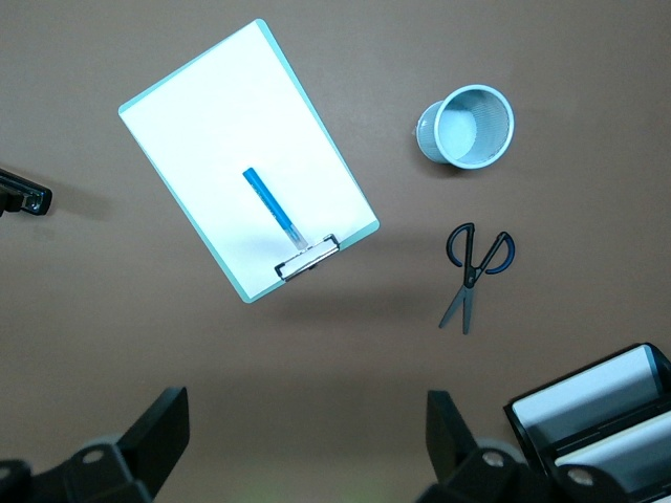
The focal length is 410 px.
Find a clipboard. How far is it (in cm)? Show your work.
Position in the image: (209, 116)
Opposite edges: (189, 63), (312, 268)
Size in the image = √((312 - 189)² + (268 - 63)²) = 239 px
Physical size ≈ 30.9 cm
Depth = focal length × physical size / size in the image = 410 × 30.9 / 239 = 53.0 cm
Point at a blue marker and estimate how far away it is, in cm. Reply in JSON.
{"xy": [267, 201], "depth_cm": 53.8}
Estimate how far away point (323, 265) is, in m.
0.572
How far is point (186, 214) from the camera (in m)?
0.552
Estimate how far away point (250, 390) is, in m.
0.607
